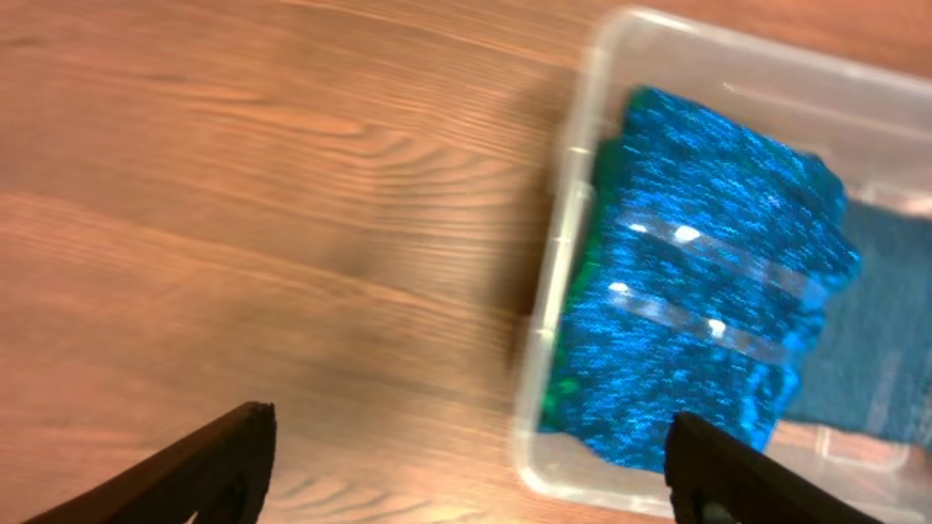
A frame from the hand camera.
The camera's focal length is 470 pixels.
Distance from the fingertips to the sparkly blue cloth near (717, 261): 23.1 cm.
In the end effector's frame, the container near (839, 108)'s up/down displacement from the approach line is 2.9 cm up.
Taken left-right from the claw, the container near (839, 108) is located 24.0 cm right.
